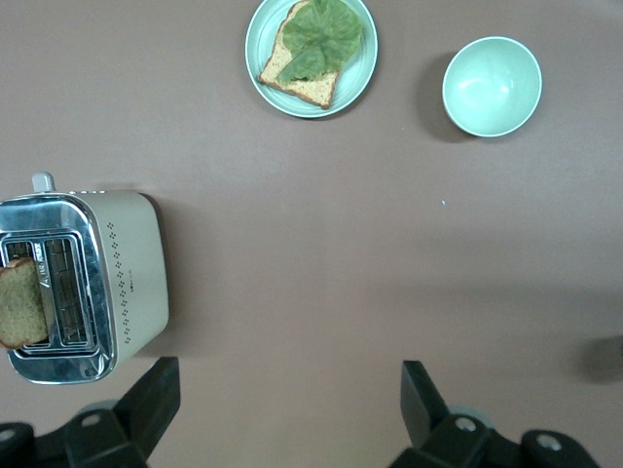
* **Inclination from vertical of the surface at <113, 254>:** 3°
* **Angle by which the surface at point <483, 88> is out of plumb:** 87°
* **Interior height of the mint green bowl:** 4 cm
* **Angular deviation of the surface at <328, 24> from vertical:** 88°
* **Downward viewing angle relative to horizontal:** 81°
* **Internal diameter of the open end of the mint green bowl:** 12 cm
